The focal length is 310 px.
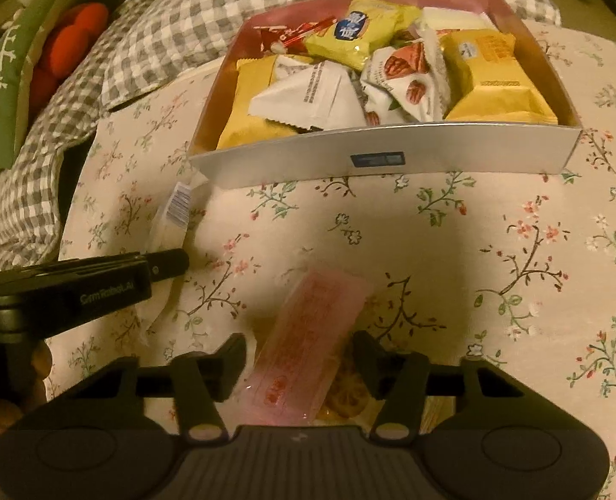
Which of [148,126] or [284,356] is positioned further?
[148,126]

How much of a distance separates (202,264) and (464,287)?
0.174 m

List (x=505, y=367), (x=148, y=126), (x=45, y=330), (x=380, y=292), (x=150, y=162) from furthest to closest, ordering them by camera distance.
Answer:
1. (x=148, y=126)
2. (x=150, y=162)
3. (x=380, y=292)
4. (x=505, y=367)
5. (x=45, y=330)

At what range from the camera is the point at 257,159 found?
0.196 meters

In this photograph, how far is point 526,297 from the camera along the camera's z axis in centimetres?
14.1

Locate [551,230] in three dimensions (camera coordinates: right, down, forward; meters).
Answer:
(0.145, -0.014, 0.147)

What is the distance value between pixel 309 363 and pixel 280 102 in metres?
0.146

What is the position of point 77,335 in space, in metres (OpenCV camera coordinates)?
(-0.227, 0.082, 0.243)

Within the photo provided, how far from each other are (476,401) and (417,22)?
0.825ft

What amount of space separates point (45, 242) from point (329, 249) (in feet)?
1.162

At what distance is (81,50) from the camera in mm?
398

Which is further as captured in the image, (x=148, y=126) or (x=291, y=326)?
(x=148, y=126)

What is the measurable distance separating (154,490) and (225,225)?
0.202 meters

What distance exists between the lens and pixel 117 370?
0.072 metres

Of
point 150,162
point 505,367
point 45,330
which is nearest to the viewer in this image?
point 45,330

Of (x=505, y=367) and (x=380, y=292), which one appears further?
(x=380, y=292)

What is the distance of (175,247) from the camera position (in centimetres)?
19.9

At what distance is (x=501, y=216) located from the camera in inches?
6.31

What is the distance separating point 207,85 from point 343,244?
0.803ft

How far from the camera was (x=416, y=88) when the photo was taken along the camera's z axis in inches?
6.07

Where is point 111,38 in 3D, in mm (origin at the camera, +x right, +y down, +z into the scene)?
(-350, -393, 396)

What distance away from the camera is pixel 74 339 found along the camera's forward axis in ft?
0.795

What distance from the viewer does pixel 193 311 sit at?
0.688 feet
